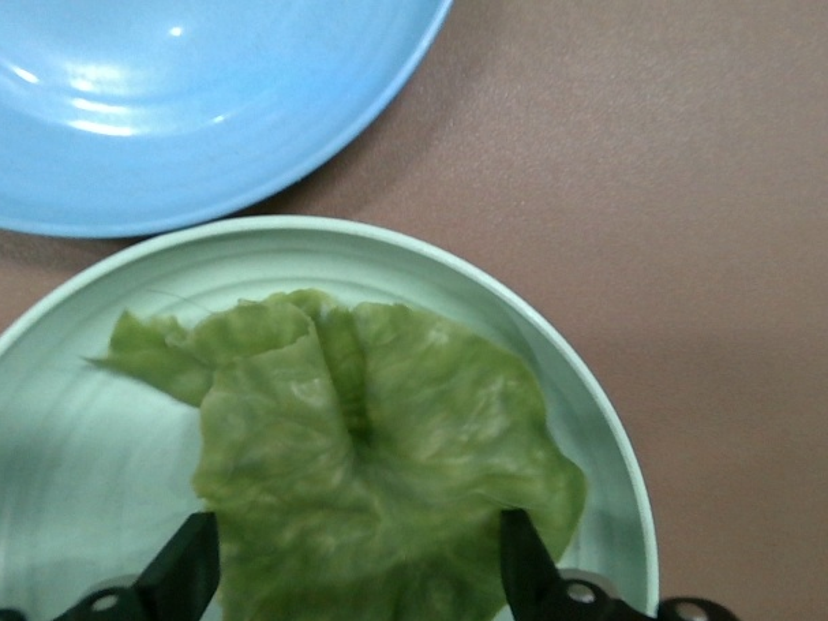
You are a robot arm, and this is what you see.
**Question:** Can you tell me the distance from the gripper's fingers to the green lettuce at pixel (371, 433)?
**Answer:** 34 mm

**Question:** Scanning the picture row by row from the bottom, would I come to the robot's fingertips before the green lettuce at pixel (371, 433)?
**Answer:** yes

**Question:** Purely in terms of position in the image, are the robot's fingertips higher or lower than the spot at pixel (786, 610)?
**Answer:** higher

